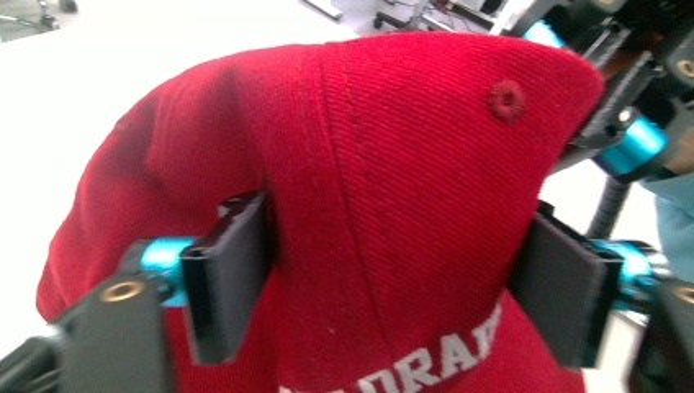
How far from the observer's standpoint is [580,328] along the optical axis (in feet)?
0.207

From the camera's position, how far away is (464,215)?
0.284 ft

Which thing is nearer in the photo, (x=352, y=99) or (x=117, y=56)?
(x=352, y=99)

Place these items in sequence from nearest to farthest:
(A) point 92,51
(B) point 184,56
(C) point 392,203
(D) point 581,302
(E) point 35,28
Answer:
(D) point 581,302 → (C) point 392,203 → (A) point 92,51 → (B) point 184,56 → (E) point 35,28

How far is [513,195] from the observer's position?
8.8cm

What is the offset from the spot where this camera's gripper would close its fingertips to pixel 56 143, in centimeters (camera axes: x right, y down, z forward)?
(-23.2, -4.7, 15.7)

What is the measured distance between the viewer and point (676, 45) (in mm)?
108

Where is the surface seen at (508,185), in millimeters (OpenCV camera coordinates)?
(41, -2, 88)

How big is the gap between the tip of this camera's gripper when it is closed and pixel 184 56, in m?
0.390

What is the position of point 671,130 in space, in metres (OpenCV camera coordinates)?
(0.100, -0.020, 0.107)

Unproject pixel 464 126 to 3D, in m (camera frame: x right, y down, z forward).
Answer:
(0.028, -0.016, 0.083)

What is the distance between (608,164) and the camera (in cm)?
10.9

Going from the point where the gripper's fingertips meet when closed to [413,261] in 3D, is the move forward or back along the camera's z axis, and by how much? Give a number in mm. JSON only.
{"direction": "back", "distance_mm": 26}

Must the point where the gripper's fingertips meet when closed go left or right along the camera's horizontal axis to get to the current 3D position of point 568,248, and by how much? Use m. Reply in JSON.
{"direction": "right", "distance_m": 0.032}

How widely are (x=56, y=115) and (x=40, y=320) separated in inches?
7.12

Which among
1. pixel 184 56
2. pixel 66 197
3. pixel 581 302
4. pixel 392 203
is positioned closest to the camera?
pixel 581 302

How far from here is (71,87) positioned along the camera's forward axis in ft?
1.031

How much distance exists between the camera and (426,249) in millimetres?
87

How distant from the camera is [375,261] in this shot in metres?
0.086

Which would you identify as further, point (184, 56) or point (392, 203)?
point (184, 56)

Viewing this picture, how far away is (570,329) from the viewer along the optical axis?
6.5 cm

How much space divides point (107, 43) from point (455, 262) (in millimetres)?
440

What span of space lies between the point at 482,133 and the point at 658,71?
0.070 meters

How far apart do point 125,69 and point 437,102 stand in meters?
0.380

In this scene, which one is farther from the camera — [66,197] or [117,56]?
[117,56]

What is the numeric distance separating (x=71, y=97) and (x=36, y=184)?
0.341 ft
